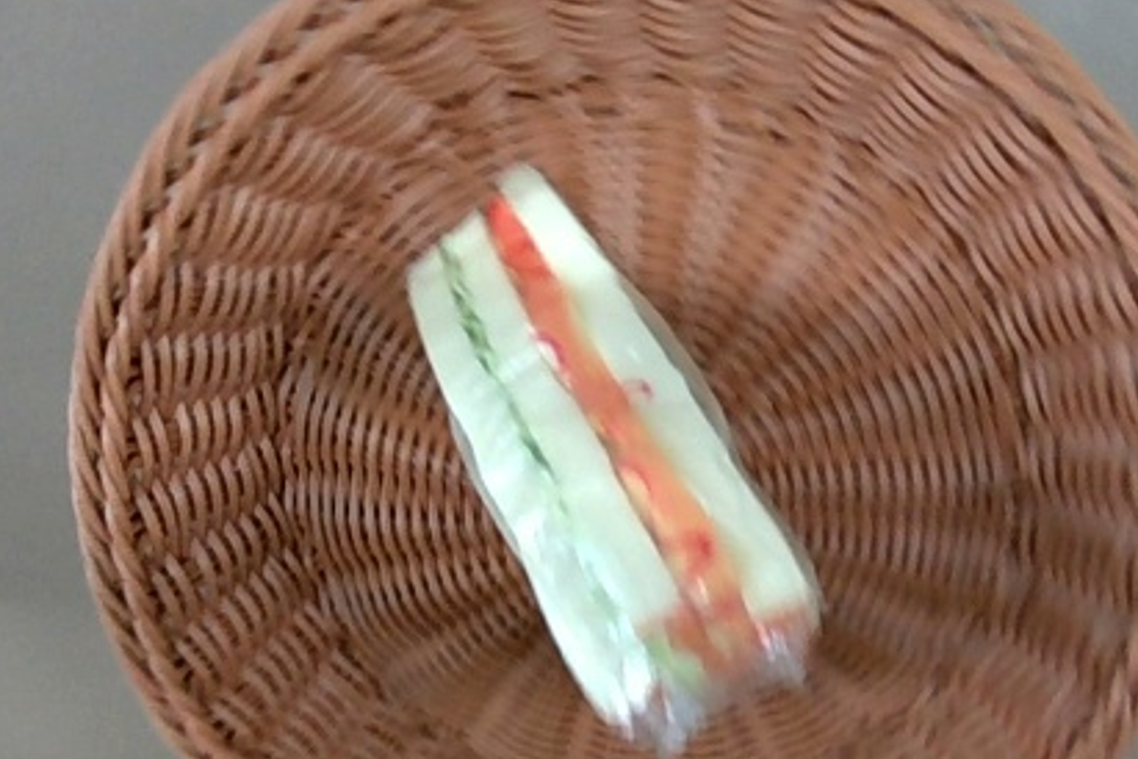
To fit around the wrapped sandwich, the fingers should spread 5.2 centimetres.
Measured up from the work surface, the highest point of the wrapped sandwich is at 13.4 centimetres.
